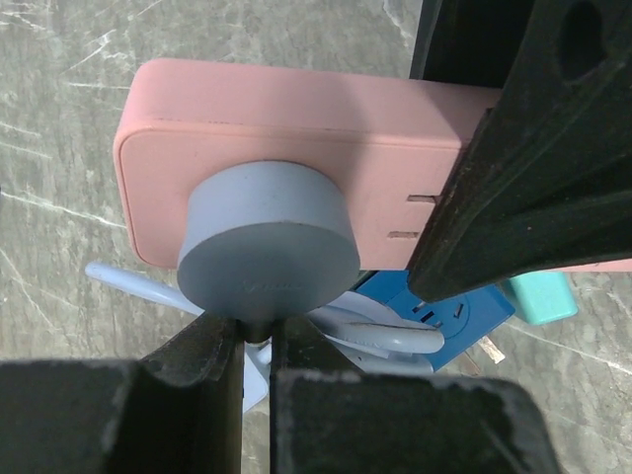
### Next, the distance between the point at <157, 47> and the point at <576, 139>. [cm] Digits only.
35.9

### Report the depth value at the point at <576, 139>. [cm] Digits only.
7.1

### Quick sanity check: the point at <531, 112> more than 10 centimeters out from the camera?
No.

